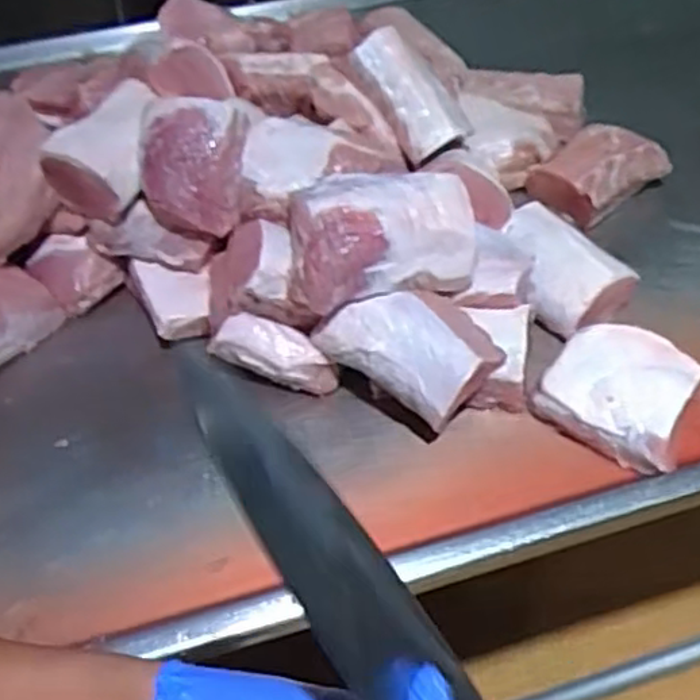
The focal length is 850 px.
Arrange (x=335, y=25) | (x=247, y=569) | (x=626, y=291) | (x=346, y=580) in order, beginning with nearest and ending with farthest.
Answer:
(x=346, y=580), (x=247, y=569), (x=626, y=291), (x=335, y=25)

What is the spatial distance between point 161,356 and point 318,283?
0.249 meters

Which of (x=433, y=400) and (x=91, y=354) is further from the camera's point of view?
(x=91, y=354)

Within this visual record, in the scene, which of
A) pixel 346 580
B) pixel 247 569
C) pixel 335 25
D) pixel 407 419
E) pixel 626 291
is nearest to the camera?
pixel 346 580

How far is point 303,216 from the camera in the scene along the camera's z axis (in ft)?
2.777

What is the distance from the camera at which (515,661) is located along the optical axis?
1.554 m

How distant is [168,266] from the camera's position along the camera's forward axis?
39.38 inches

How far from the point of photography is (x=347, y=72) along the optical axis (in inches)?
41.24

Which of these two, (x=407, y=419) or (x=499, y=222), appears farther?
(x=499, y=222)

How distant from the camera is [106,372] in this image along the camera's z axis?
39.37 inches

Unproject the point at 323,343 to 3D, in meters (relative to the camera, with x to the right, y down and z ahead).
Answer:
(-0.027, -0.006, 0.892)

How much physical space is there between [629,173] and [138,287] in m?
0.644

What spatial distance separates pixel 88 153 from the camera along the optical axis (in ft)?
3.241

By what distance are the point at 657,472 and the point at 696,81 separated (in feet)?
2.778

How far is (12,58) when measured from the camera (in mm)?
1502

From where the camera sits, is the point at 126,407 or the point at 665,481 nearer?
the point at 665,481

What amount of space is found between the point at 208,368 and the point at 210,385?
0.110 feet

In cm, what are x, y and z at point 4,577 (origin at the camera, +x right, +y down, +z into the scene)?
(-33.0, 21.8, 82.1)

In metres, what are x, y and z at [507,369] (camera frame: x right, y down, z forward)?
(0.164, 0.020, 0.879)

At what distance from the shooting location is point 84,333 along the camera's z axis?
1.081 meters

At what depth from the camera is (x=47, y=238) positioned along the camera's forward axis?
3.438 feet

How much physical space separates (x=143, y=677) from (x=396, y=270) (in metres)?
0.526

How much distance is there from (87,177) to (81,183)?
0.034ft
